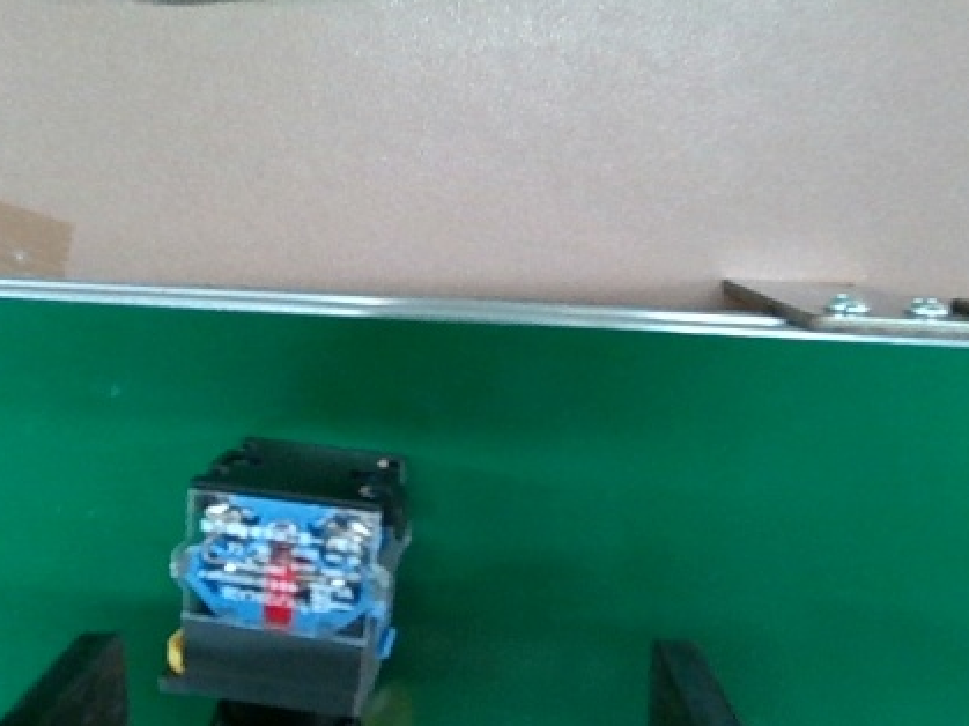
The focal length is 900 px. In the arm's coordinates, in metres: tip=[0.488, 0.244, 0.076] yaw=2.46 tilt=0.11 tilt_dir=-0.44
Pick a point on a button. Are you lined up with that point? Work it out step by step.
Button: pixel (283, 623)
Spot straight below the gripper: (396, 657)
Gap right in the picture ≈ -0.015 m
Gap up in the picture ≈ 0.016 m
Picture right, in the arm's axes = (cos(yaw), sin(yaw)) = (cos(2.46), sin(2.46)) = (-0.777, 0.630)
Picture up, in the arm's axes = (-sin(yaw), cos(yaw)) = (-0.630, -0.777)
Move = gap right × picture right + gap up × picture up = -0.015 × (-0.777, 0.630) + 0.016 × (-0.630, -0.777) = (0.002, -0.022) m
New position = tip + move = (0.488, 0.244) + (0.002, -0.022) = (0.490, 0.222) m
Distance to move = √(0.002² + (-0.022)²) = 0.022 m
Lined up (within 0.02 m)? 0.022 ≥ 0.02, so no
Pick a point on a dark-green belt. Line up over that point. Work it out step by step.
Dark-green belt: pixel (819, 519)
Spot straight below the gripper: (396, 657)
Gap right in the picture ≈ 0.079 m
Gap up in the picture ≈ 0.024 m
Picture right, in the arm's axes = (cos(yaw), sin(yaw)) = (cos(2.46), sin(2.46)) = (-0.777, 0.630)
Picture up, in the arm's axes = (-sin(yaw), cos(yaw)) = (-0.630, -0.777)
Move = gap right × picture right + gap up × picture up = 0.079 × (-0.777, 0.630) + 0.024 × (-0.630, -0.777) = (-0.077, 0.031) m
New position = tip + move = (0.488, 0.244) + (-0.077, 0.031) = (0.411, 0.275) m
Distance to move = √((-0.077)² + 0.031²) = 0.083 m
Lined up before the move (within 0.02 m)? 0.083 ≥ 0.02, so no
